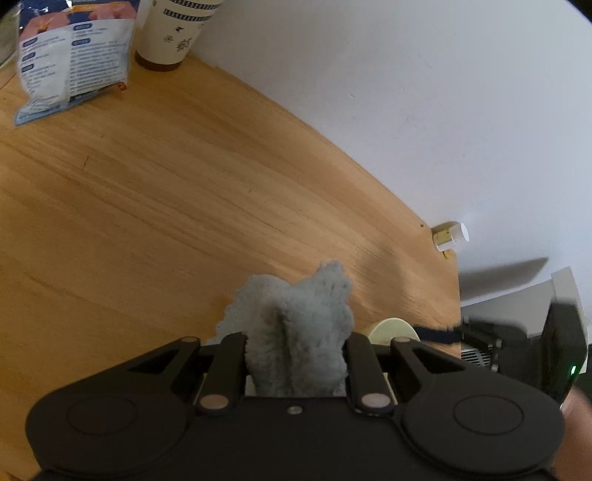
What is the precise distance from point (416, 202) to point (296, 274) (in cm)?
31.3

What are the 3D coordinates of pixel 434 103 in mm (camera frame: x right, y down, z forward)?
(185, -196, 300)

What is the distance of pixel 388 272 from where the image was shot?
0.383 m

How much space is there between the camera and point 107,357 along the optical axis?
152 mm

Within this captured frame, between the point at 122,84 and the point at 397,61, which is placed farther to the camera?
the point at 397,61

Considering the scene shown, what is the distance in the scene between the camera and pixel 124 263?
182 millimetres

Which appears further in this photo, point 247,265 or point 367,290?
point 367,290

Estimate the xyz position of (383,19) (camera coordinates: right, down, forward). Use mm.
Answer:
(98, -260, 219)

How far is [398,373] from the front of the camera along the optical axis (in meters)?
0.079

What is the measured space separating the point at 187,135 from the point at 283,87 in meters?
0.159

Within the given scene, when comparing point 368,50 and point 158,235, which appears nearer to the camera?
point 158,235

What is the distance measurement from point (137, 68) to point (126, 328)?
0.283 metres

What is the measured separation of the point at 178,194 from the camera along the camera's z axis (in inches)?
9.03

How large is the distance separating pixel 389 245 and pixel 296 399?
374 millimetres

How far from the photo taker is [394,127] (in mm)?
351

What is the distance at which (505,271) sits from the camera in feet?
1.977

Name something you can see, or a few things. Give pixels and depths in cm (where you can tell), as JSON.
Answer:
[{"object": "paper cup", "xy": [171, 31], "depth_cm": 19.8}, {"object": "printed bag", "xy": [72, 55]}, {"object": "wooden table", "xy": [166, 184], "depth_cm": 22.5}]

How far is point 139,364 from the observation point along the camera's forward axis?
2.73 inches
